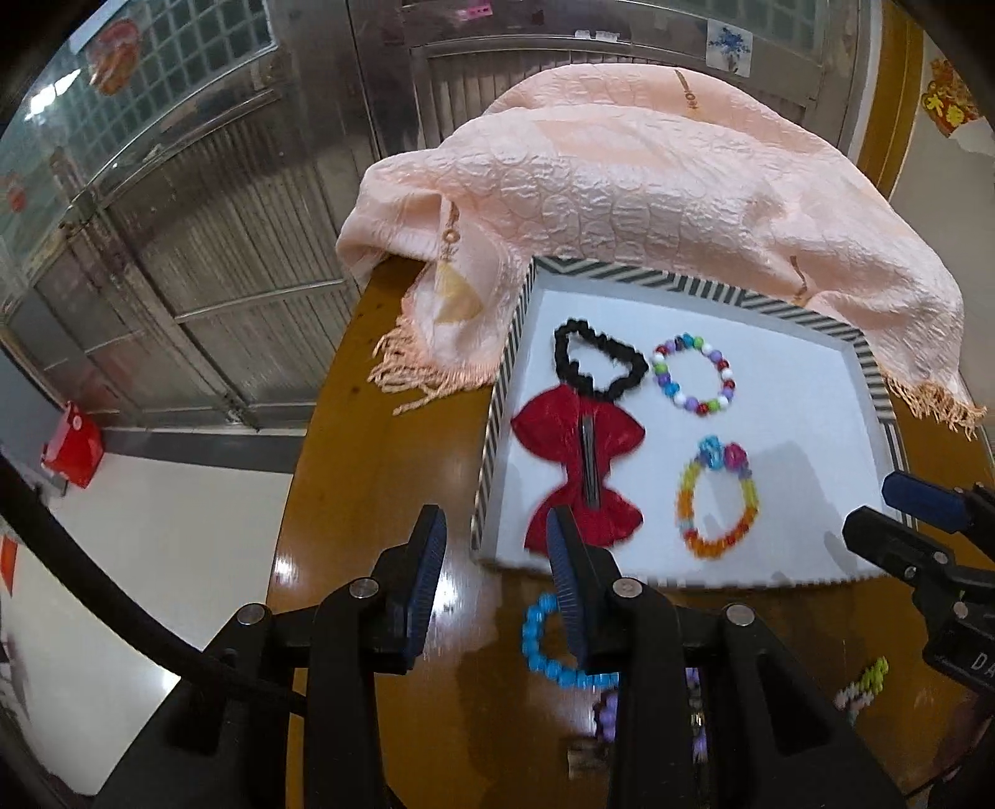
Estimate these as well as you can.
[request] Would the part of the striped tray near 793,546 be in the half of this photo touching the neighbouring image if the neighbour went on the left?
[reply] no
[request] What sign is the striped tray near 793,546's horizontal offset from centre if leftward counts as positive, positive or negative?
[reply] negative
